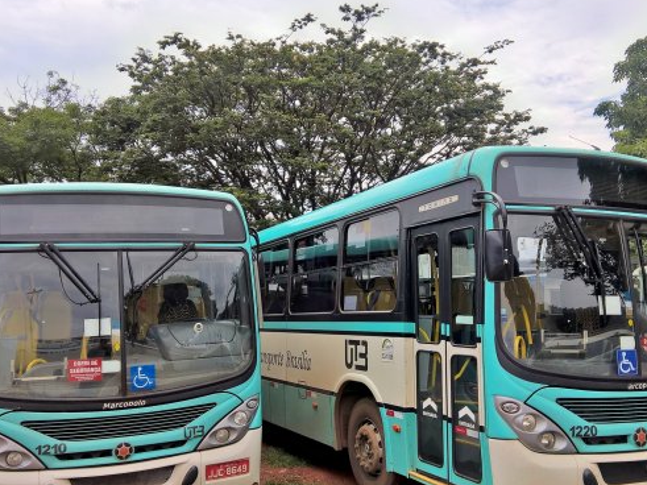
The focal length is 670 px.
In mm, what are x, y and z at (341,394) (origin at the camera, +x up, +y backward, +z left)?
(-1653, -7215, -201)

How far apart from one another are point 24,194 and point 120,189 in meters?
0.77

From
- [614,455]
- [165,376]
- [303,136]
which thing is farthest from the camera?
[303,136]

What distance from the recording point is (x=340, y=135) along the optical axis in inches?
721

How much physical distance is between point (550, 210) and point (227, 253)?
284cm

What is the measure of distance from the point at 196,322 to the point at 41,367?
1.30 metres

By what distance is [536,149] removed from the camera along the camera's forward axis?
5156mm

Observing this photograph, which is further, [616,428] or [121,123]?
[121,123]

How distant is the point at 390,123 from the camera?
1956 cm

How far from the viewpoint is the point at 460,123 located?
63.7 feet

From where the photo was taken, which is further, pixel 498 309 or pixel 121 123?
pixel 121 123

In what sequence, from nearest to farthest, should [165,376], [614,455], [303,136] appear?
1. [614,455]
2. [165,376]
3. [303,136]

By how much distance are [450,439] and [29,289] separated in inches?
141

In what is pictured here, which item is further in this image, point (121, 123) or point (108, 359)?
point (121, 123)

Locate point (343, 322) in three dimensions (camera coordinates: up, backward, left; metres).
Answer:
(-0.87, -7.22, -0.22)

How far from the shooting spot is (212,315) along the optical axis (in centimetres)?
599

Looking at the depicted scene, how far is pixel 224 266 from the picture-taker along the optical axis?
611 cm

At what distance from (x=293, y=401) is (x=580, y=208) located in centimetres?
470

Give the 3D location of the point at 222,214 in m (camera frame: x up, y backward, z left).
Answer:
(0.26, -6.21, 0.94)

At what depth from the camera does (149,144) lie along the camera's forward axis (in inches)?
731

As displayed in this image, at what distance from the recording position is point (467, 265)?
5.28 metres

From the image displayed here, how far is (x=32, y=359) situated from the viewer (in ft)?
17.4

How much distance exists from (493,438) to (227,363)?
241cm
